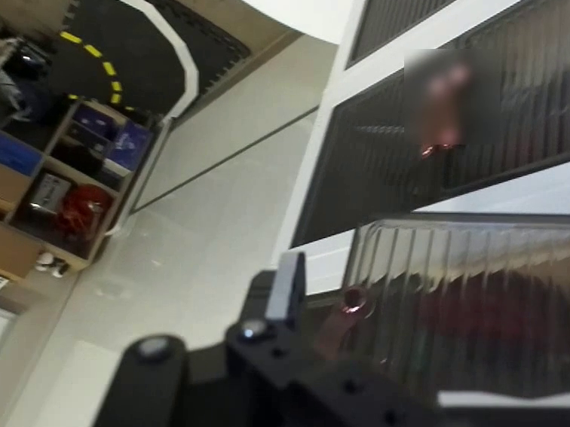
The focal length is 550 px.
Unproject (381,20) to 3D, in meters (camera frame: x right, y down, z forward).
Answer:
(0.124, -0.247, 0.695)

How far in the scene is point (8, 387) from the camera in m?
2.362

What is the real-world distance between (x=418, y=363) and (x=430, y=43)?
0.341m

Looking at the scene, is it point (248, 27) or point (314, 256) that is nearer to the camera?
point (314, 256)

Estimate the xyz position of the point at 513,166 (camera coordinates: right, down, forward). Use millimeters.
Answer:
(170, -35, 393)

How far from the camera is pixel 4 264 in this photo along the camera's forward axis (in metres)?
2.324

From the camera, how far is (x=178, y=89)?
2.496 meters

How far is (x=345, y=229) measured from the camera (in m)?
0.531

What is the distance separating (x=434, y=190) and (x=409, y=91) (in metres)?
0.140

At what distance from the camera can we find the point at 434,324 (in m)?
0.387

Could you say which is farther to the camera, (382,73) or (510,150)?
(382,73)

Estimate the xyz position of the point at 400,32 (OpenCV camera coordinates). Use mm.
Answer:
(135, -211, 629)

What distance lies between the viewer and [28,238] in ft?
7.913

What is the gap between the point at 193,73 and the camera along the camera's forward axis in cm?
237.4

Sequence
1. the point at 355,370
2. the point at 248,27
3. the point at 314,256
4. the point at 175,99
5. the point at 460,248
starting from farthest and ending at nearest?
the point at 175,99 → the point at 248,27 → the point at 314,256 → the point at 460,248 → the point at 355,370

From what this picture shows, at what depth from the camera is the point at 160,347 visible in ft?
0.360

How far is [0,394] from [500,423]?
2.616 metres

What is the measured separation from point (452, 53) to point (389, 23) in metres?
0.173

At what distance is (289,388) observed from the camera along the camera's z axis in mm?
96

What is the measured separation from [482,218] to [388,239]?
0.094 metres

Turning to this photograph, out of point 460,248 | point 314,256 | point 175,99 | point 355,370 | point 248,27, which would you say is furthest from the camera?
point 175,99

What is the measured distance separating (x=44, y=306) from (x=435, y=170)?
2384 mm

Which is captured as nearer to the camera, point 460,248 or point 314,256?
point 460,248
